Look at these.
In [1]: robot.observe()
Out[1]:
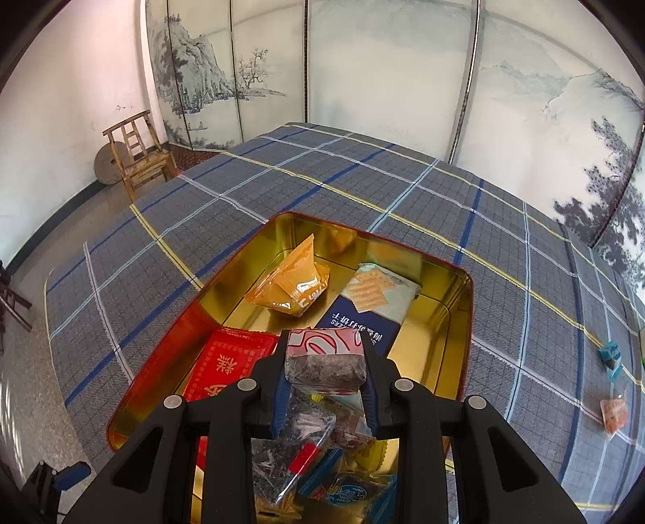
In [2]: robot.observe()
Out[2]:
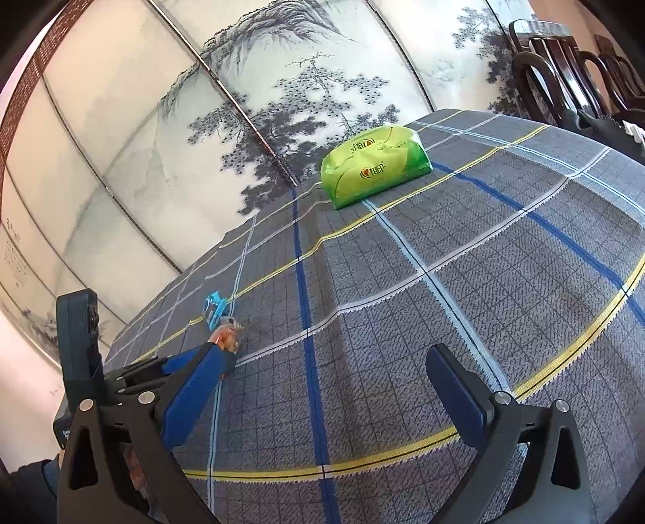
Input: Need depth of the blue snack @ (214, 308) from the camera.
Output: about 279 mm
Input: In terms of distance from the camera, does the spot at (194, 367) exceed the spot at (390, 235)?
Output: no
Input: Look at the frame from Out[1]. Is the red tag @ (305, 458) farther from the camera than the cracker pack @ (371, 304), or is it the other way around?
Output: the cracker pack
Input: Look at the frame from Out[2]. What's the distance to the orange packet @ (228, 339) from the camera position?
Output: about 219 mm
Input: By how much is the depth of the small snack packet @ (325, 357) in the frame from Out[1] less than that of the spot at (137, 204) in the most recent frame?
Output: 516 mm
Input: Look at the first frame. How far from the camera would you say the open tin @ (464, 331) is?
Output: about 151 mm
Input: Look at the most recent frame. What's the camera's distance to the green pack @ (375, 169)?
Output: about 272 mm
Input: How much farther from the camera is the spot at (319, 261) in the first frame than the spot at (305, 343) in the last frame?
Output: 50 mm
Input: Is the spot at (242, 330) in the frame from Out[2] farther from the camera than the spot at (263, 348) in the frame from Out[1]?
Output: yes
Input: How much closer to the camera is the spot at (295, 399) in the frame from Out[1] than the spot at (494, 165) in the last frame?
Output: 90 mm
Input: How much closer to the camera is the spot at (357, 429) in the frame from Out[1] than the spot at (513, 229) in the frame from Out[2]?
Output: 20 mm
